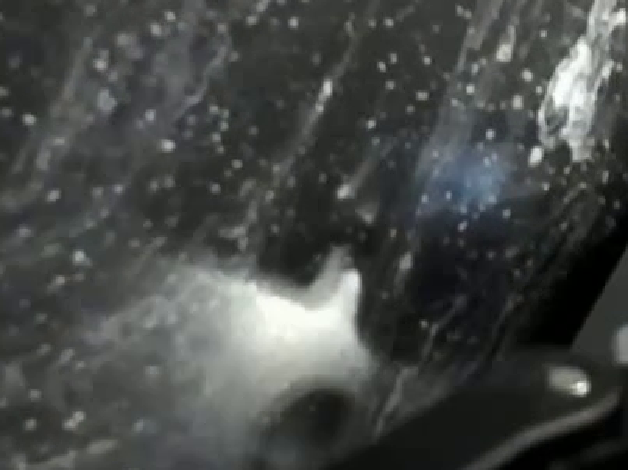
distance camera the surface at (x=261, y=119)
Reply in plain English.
Somewhere near 6.8 in.
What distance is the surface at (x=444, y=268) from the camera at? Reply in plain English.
7.7 in or so.
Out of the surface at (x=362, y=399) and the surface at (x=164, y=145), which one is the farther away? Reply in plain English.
The more distant is the surface at (x=362, y=399).
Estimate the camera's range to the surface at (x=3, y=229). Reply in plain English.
That's 6.4 in.
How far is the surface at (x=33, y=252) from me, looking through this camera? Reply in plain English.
Roughly 6.5 in.
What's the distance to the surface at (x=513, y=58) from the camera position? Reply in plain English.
It's about 7.3 in away.
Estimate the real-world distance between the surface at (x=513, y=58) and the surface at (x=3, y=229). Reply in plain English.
The distance is about 3.2 in.
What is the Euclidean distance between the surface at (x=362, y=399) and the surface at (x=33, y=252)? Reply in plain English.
Just about 2.4 in.
